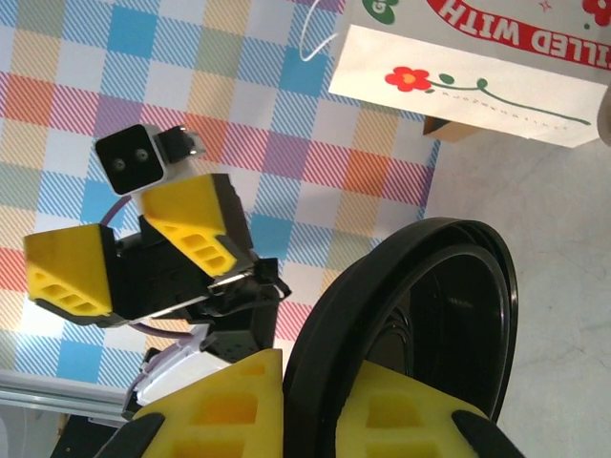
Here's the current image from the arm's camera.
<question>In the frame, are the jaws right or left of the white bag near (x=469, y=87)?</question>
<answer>left</answer>
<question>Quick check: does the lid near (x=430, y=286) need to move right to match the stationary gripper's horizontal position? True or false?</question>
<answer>false</answer>
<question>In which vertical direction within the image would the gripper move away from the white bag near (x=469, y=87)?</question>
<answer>down</answer>
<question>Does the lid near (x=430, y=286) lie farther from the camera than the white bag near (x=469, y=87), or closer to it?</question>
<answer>closer</answer>
